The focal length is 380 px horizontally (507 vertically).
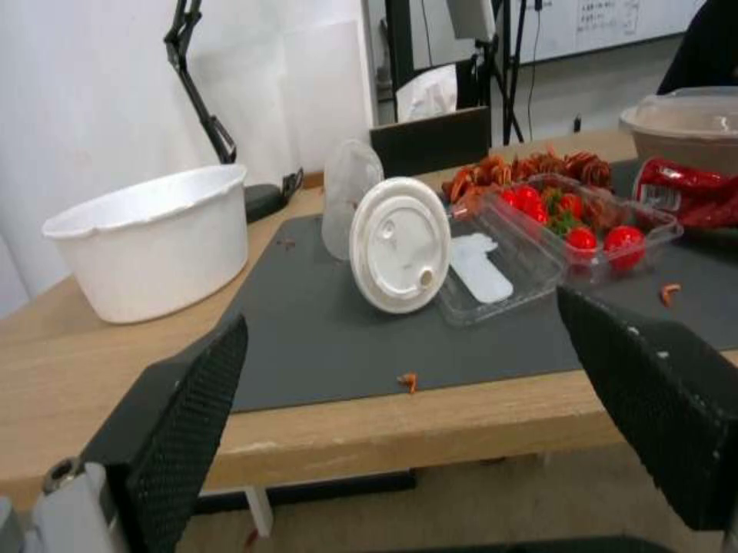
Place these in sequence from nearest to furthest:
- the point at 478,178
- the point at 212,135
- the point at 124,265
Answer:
1. the point at 124,265
2. the point at 478,178
3. the point at 212,135

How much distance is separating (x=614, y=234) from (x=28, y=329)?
71.7 centimetres

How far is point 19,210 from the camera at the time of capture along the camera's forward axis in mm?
812

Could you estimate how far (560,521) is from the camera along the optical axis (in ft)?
3.282

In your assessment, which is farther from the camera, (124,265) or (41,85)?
(41,85)

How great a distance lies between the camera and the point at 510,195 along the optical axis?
1.476 feet

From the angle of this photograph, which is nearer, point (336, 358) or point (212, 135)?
point (336, 358)

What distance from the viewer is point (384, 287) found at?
1.080 ft

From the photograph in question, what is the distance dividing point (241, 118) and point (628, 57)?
288.2cm

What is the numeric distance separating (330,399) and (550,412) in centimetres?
14.8

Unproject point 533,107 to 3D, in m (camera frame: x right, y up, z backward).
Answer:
(1.208, 0.937, -2.698)

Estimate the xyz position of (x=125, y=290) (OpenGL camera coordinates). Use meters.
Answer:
(-0.289, -0.010, -0.441)

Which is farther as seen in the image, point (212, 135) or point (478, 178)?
point (212, 135)

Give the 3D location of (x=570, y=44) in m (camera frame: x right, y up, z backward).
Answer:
(1.285, 1.115, -2.339)

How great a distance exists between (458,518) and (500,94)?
1.854m

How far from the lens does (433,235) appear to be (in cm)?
32.6

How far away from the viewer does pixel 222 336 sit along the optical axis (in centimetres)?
10.0

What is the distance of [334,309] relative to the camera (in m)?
0.382

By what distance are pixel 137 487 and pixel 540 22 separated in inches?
109.34

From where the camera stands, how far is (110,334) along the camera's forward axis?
18.05 inches

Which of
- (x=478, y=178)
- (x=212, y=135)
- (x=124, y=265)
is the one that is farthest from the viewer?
(x=212, y=135)

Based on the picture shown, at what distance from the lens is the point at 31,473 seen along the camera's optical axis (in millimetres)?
290

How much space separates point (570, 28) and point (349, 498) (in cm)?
243.1
